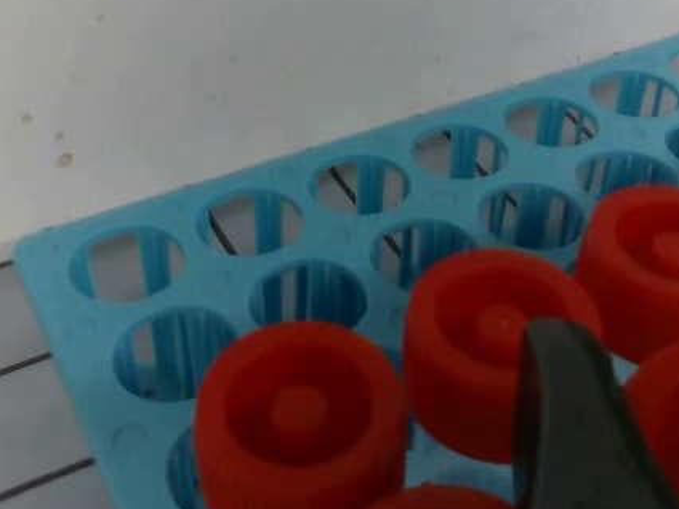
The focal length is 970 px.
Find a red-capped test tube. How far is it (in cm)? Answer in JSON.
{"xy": [301, 405], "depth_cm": 12.9}
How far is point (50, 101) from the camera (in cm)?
29.4
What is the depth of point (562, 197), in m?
0.265
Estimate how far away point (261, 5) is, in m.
0.313
